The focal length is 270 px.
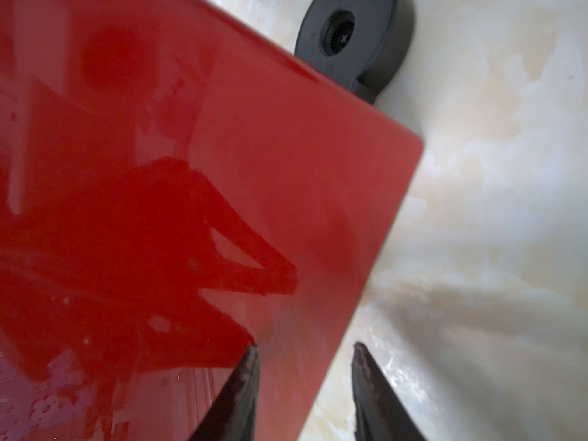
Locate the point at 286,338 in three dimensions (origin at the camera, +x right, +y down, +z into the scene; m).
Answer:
(-0.003, 0.044, 0.108)

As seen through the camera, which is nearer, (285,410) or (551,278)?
(551,278)

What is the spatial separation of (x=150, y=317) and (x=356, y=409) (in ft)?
0.231

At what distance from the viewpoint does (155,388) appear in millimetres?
84

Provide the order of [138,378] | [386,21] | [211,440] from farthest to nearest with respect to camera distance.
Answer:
[386,21] → [138,378] → [211,440]

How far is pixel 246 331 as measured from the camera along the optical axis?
9.5 centimetres

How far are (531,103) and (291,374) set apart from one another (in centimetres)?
13.0

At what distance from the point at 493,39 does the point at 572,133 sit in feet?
0.135

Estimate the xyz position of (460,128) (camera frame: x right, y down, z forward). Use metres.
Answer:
(0.063, -0.032, 0.096)

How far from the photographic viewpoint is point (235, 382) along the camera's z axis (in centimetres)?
7.7

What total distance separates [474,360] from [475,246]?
3.6cm

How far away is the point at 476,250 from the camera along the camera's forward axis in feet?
0.299

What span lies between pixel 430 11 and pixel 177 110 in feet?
0.367

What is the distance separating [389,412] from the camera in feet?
0.214

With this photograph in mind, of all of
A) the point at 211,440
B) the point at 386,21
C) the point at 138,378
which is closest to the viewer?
the point at 211,440

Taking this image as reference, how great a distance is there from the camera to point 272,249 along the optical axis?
0.089m

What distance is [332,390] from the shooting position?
13.3 centimetres

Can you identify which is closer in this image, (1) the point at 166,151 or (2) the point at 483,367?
(1) the point at 166,151

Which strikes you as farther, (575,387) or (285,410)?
(285,410)

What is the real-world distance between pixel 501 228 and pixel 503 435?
61mm

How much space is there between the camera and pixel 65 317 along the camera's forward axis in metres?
0.066

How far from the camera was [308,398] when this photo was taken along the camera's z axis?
13.2cm

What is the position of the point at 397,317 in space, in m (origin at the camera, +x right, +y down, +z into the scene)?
(0.044, 0.038, 0.110)
